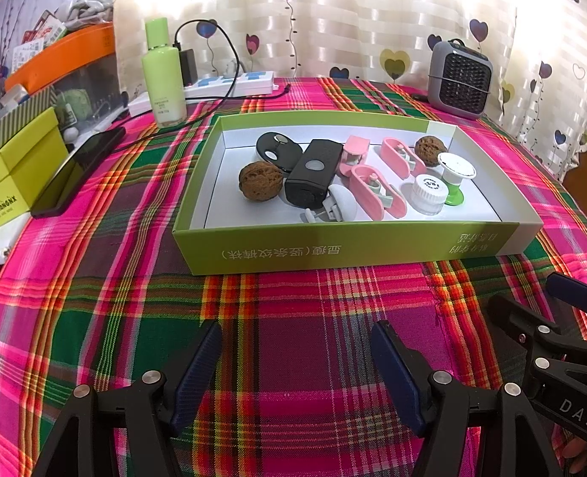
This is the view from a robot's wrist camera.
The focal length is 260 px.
Prompt: Work out how far the green box located at <339, 249> is from the camera's viewpoint.
a: 13.1 cm
b: 6.5 cm
Response: a

Prompt: How far off is the plaid tablecloth located at <297, 300> from whoever took this picture?
a: 9.3 cm
b: 13.1 cm
Response: b

Prompt: Depth to the spot at <131, 119>, please.
a: 35.4 cm
b: 77.0 cm
Response: a

Prompt: I'd like the distance from the camera to the spot at <165, 378>.
a: 6.6 cm
b: 4.0 cm
c: 10.9 cm
Response: a

